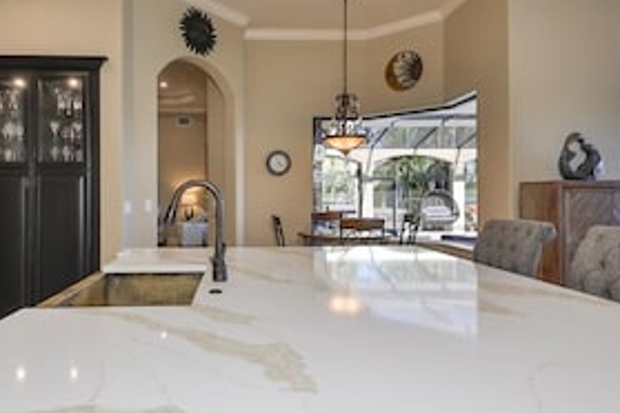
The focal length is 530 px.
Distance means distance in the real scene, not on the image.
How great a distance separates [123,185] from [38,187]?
0.64 metres

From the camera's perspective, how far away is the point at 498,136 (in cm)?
456

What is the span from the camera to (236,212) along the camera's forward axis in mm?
5825

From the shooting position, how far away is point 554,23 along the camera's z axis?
173 inches

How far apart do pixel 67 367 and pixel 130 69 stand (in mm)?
3843

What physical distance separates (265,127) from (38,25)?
280cm

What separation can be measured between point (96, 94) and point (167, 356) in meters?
3.49

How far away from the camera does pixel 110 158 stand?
3961 mm

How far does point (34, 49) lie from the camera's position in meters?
3.86

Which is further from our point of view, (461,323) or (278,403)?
(461,323)

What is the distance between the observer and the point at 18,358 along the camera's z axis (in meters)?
0.85

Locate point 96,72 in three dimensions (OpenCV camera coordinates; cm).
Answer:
(-165, -103, 389)

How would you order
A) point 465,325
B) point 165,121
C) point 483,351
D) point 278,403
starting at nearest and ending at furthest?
point 278,403 < point 483,351 < point 465,325 < point 165,121

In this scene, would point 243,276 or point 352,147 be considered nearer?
point 243,276

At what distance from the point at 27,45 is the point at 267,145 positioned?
114 inches

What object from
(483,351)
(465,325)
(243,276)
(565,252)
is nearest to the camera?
(483,351)

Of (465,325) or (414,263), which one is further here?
(414,263)

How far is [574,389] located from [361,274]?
0.99 metres

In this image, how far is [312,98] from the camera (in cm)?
624

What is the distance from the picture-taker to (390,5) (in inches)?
214

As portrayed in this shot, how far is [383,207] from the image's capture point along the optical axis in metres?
6.91

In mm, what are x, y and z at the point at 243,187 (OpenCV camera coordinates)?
(-788, -216, 5876)

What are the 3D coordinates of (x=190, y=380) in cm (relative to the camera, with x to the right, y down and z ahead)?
(-19, 26, 79)
